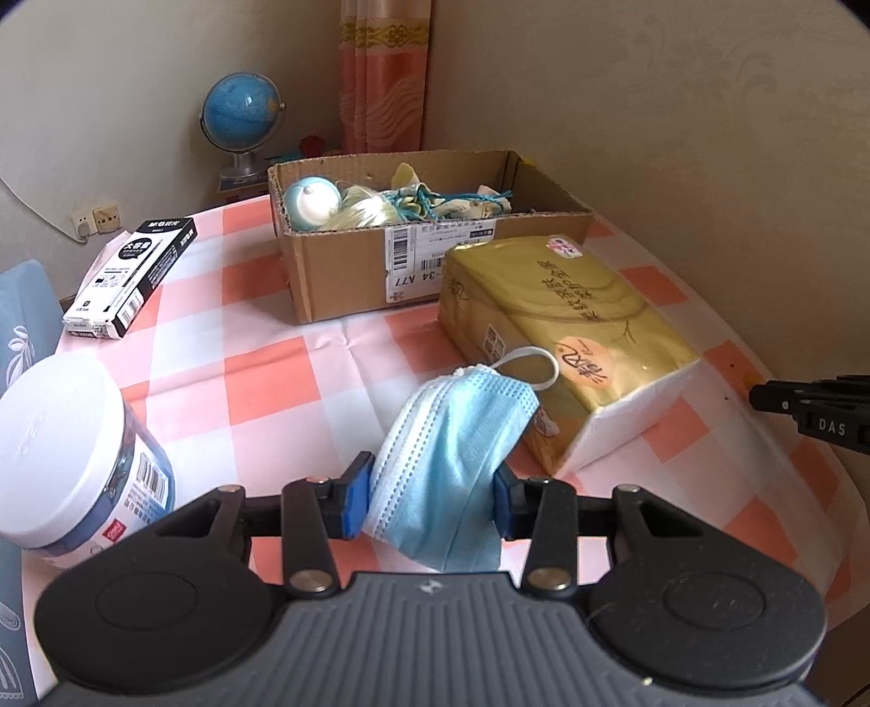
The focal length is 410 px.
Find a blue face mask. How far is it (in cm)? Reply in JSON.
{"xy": [457, 428], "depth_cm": 13.7}
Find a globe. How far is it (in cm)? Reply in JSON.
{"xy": [243, 106], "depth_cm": 73.1}
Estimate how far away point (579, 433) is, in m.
0.165
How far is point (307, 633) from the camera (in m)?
0.047
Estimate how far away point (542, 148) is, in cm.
49.0
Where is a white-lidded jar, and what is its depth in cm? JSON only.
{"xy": [101, 497], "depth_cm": 11.2}
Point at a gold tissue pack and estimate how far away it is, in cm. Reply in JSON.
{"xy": [533, 290], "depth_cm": 20.4}
